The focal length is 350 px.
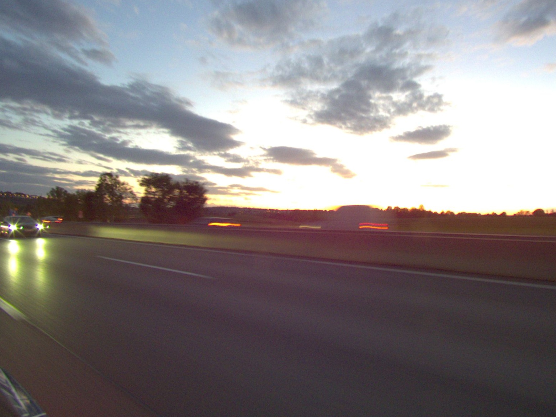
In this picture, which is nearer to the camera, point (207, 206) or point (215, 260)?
point (215, 260)

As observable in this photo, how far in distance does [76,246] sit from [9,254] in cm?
359

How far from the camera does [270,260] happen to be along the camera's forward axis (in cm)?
1115

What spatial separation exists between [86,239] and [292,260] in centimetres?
1770

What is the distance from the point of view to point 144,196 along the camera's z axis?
69925mm

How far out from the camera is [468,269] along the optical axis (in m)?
8.31

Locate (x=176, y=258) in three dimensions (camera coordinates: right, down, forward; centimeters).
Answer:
(-344, 164, 1217)

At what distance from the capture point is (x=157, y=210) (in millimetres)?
62543

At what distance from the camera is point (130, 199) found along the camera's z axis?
7420 centimetres

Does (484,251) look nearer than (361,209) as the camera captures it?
Yes

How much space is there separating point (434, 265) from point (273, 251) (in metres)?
5.71

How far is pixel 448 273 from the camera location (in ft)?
27.2

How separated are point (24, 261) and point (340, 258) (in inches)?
412

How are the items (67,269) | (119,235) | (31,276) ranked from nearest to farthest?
1. (31,276)
2. (67,269)
3. (119,235)

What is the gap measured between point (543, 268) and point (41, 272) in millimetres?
12155

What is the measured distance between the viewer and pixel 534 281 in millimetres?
7211

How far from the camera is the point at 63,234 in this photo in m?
28.6

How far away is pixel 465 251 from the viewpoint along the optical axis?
8536 mm

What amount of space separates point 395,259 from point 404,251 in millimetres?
337

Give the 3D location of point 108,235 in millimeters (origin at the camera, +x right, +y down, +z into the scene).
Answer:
(-10701, 1625, 22892)

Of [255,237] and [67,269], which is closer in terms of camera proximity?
[67,269]

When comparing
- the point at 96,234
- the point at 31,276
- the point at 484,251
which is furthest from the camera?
the point at 96,234

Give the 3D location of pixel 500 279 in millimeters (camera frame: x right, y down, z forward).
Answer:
(4799, 1484, 7483)
